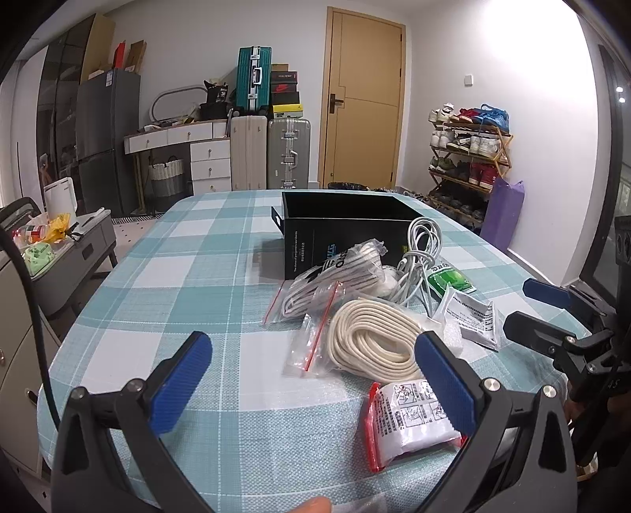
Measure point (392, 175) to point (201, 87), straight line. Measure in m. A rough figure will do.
About 2.27 m

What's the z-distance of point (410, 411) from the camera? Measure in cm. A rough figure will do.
About 11 cm

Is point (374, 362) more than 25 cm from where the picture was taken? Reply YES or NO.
NO

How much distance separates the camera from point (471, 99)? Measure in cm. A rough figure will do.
About 130 cm

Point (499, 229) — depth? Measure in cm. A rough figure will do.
About 115 cm

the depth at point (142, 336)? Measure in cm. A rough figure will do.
About 17 cm

